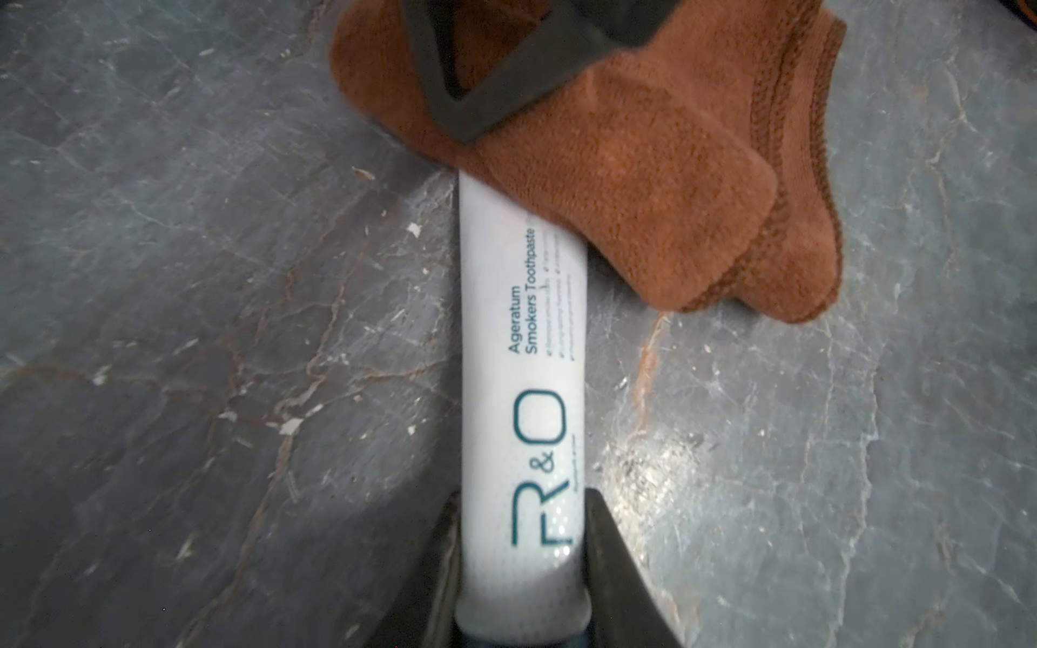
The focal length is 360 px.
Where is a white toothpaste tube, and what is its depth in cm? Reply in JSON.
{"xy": [524, 601], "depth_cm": 7.0}
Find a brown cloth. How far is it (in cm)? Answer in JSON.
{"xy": [667, 154], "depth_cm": 9.4}
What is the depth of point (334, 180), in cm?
11.7
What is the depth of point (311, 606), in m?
0.09
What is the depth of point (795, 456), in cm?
12.0
